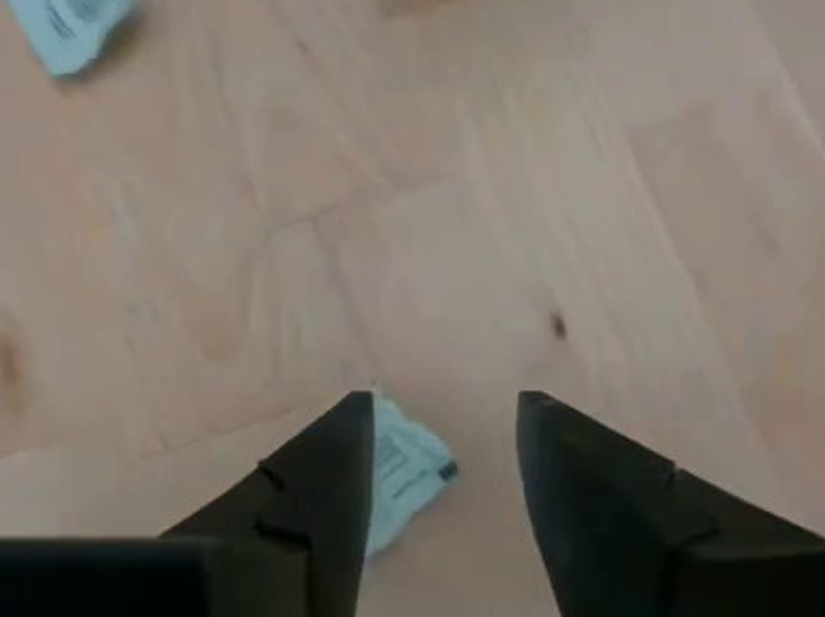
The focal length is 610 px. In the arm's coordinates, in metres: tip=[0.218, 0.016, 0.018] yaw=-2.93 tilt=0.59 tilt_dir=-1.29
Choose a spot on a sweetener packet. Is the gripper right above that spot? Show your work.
Sweetener packet: pixel (401, 468)
Where the gripper would land: (438, 422)
Error right in the picture ≈ -0.008 m
Error up in the picture ≈ -0.010 m
Picture right, in the arm's axes = (cos(yaw), sin(yaw)) = (cos(-2.93), sin(-2.93)) = (-0.978, -0.210)
Picture up, in the arm's axes = (-sin(yaw), cos(yaw)) = (0.210, -0.978)
Move = error right × picture right + error up × picture up = -0.008 × (-0.978, -0.210) + (-0.010) × (0.210, -0.978) = (0.006, 0.011) m
Target = tip + move = (0.218, 0.016) + (0.006, 0.011) = (0.224, 0.027) m
Length of the move = √(0.006² + 0.011²) = 0.013 m
Lined up (within 0.02 m)? 0.013 < 0.02, so yes
